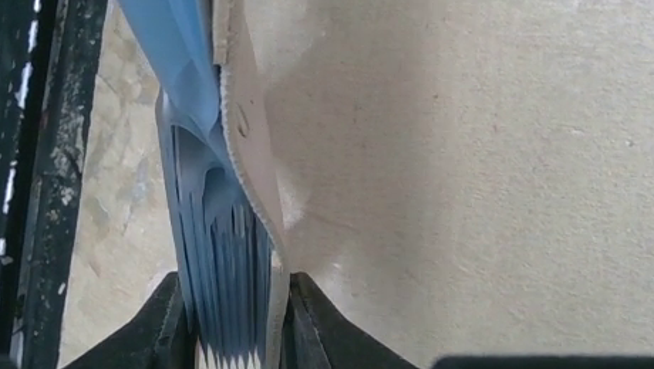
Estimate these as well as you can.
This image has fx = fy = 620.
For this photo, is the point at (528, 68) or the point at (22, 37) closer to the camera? The point at (528, 68)
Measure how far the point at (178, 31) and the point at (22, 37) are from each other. About 20.0 cm
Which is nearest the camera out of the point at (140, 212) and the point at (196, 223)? The point at (196, 223)
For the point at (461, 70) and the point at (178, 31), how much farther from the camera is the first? About 10.2 cm
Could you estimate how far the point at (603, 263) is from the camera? About 17.6 cm
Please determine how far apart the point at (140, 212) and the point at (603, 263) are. About 15.5 cm
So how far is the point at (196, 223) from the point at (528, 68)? About 11.7 cm
